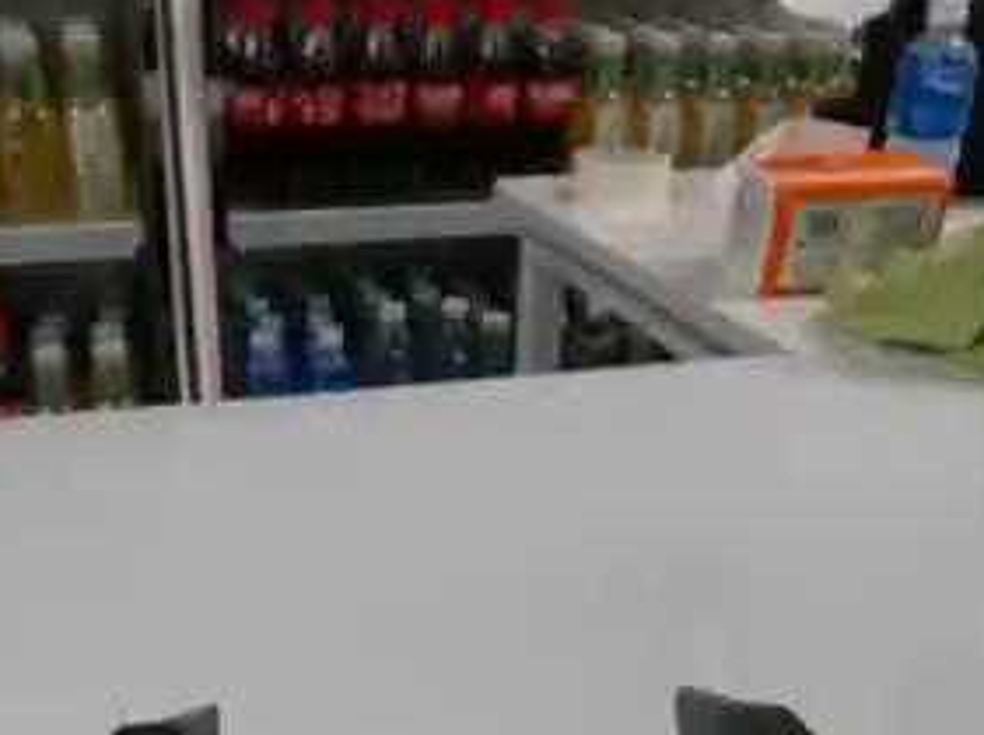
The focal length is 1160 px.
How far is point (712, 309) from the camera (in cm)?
85.1
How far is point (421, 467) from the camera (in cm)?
57.3
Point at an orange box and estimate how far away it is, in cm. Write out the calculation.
Pixel: (828, 208)
Endpoints: (731, 228), (941, 218)
Span in the image = sqrt((941 - 731)^2 + (228 - 218)^2) = 210 px
Physical span: about 15.5 cm
Distance = focal length * physical span / span in the image = 1160 * 15.5 / 210 = 85.6 cm
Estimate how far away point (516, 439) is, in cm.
60.8
